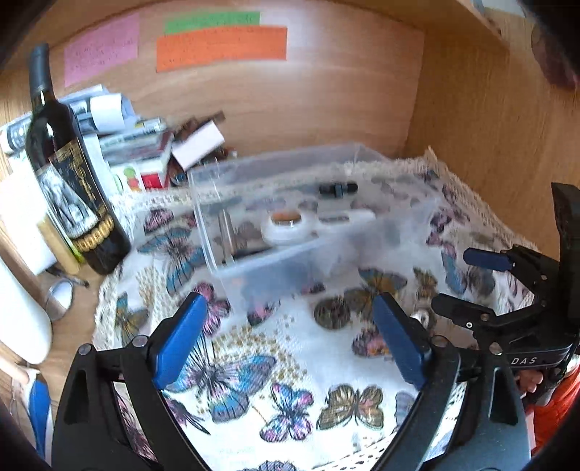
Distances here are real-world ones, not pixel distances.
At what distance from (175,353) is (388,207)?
13.07 inches

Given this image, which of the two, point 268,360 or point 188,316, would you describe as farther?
point 268,360

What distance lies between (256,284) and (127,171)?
0.217m

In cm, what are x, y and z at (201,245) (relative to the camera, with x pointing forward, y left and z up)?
(24.1, 10.2, -1.3)

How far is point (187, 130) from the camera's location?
254 millimetres

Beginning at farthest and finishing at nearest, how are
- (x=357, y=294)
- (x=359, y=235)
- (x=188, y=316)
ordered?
(x=357, y=294)
(x=359, y=235)
(x=188, y=316)

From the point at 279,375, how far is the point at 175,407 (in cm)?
9.0

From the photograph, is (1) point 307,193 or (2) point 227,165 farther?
(1) point 307,193

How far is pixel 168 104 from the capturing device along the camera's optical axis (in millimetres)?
269

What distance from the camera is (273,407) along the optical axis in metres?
0.130

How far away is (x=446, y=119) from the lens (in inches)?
12.99

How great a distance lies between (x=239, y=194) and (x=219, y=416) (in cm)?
27.5

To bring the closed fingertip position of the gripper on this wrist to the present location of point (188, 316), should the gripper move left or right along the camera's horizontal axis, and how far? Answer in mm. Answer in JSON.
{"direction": "left", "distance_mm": 45}

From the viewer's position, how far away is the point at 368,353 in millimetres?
164

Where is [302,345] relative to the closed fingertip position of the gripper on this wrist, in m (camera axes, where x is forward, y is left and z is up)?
(0.039, -0.011, -0.058)

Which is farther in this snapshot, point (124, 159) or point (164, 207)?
point (164, 207)

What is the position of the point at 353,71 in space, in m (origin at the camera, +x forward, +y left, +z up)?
(0.323, -0.119, 0.304)

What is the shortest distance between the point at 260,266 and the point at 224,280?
2.6 cm

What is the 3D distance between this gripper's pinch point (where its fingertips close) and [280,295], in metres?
0.070

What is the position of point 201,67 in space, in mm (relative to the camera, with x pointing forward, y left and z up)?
(249, 136, 254)

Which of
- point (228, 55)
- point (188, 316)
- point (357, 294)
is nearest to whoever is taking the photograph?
point (188, 316)

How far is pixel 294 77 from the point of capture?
309mm

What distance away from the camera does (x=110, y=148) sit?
0.592ft

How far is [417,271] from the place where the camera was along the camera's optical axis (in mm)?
231

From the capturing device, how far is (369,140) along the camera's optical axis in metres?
0.442

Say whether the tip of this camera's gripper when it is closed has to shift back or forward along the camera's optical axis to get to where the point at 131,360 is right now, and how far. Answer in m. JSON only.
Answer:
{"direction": "back", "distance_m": 0.077}

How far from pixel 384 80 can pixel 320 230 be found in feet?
1.198
